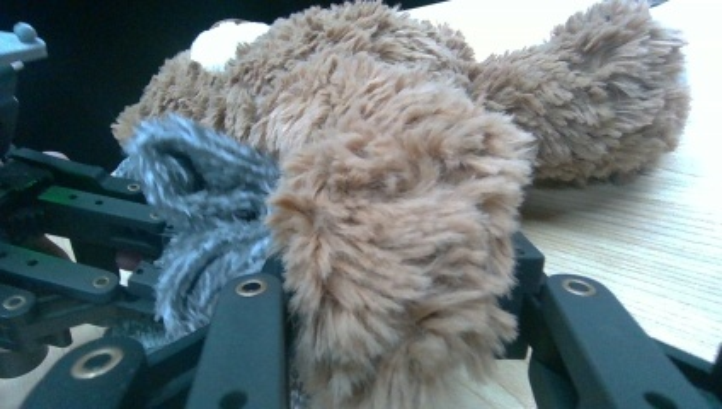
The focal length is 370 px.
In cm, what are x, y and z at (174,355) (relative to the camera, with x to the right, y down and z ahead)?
(-3.1, 2.5, 6.2)

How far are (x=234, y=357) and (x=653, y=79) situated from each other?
177 millimetres

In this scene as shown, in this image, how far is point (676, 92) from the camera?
0.487 feet

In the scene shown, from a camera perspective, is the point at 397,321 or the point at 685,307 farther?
the point at 685,307

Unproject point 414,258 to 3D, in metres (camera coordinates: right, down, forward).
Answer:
(0.010, 0.010, 0.068)

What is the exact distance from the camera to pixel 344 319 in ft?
0.219

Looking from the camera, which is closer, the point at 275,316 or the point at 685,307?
the point at 275,316

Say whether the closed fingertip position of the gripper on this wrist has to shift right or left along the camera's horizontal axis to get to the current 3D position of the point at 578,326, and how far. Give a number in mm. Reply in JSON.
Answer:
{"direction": "right", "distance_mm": 26}

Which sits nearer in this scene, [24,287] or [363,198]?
[363,198]

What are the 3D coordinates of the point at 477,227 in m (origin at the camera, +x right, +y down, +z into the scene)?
(0.022, 0.004, 0.069)

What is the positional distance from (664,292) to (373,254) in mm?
122

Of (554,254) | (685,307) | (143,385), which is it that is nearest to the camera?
(143,385)

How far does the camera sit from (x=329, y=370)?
0.068 meters

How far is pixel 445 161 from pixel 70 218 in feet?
0.524

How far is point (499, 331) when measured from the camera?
0.229 ft

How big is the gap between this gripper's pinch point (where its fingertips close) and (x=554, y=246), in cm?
8.9

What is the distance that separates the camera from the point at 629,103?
0.147m

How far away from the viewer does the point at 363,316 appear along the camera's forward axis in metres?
0.066

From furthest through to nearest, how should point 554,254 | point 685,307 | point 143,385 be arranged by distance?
point 554,254
point 685,307
point 143,385

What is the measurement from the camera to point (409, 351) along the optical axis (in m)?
0.067

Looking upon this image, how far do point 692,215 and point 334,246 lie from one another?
153 mm

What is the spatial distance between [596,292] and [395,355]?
40mm

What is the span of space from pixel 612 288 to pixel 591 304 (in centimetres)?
9.0

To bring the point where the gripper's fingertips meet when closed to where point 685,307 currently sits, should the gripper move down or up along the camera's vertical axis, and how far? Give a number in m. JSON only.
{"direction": "down", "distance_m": 0.028}

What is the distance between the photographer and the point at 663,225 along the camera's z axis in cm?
14.5

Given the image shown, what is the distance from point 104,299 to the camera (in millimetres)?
131

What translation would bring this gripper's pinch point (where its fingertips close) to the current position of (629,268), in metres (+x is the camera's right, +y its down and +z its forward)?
(0.093, 0.018, 0.027)
